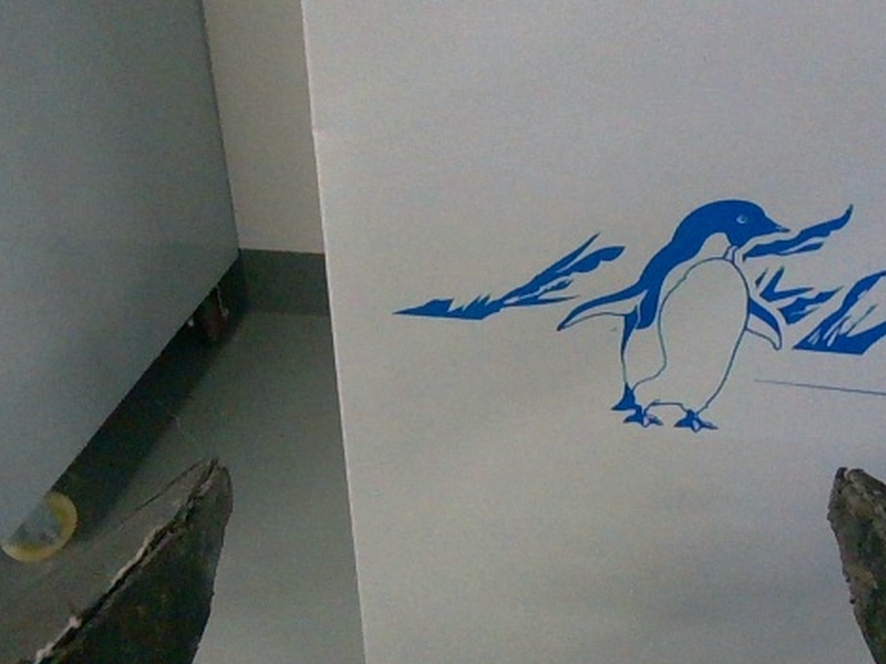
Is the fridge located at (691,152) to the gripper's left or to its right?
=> Right.
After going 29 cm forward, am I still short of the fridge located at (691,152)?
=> No.
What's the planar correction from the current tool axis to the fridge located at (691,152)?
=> Right 8.8 cm / down 2.3 cm.
